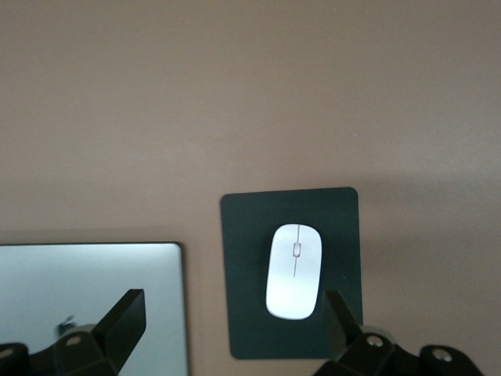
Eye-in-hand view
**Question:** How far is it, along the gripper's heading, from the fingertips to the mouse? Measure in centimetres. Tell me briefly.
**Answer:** Approx. 17.6 cm.

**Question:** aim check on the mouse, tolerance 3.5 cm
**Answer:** No

